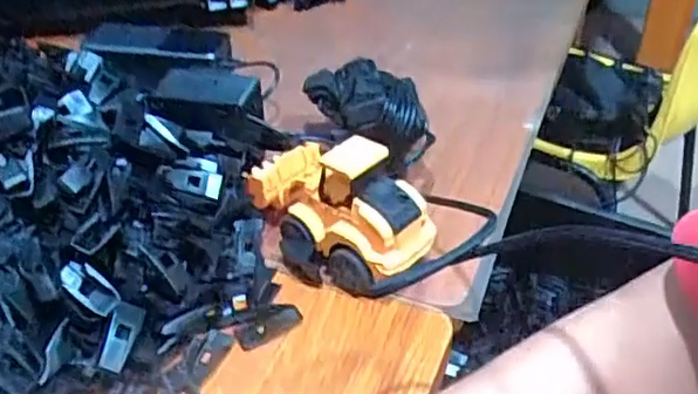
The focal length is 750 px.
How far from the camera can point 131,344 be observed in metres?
0.424

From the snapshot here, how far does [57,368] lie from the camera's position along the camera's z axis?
426 millimetres

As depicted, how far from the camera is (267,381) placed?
0.438 m

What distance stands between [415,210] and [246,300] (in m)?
0.125

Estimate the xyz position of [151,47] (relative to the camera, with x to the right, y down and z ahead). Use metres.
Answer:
(-0.179, -0.135, 0.678)

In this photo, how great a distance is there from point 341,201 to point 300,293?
0.067m

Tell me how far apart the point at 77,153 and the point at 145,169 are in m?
0.044

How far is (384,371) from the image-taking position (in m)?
0.442

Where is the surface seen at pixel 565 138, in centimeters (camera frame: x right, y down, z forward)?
(32.6, -8.8, 112.9)

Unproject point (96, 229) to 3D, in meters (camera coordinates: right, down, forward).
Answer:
(-0.159, 0.020, 0.471)

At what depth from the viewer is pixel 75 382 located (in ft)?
1.393

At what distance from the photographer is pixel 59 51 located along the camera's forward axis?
0.758 metres

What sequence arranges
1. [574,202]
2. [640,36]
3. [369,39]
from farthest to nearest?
[640,36] → [574,202] → [369,39]

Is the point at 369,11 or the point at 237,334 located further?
the point at 369,11

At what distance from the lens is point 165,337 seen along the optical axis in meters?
0.446

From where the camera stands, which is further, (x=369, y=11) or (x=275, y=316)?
(x=369, y=11)

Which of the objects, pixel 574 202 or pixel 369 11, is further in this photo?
pixel 574 202

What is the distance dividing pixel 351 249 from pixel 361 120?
0.132 metres

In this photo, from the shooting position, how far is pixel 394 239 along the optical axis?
0.468 m

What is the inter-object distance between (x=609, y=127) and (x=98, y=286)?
0.858m

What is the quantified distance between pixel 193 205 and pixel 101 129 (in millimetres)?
81

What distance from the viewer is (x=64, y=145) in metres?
0.492

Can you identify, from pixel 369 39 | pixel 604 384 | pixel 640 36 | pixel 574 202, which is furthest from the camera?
pixel 640 36
